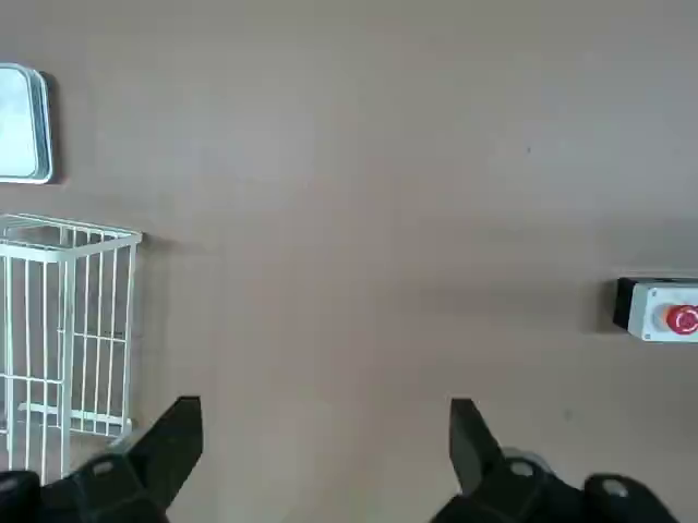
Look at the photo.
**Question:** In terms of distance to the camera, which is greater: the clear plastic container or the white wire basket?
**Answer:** the white wire basket

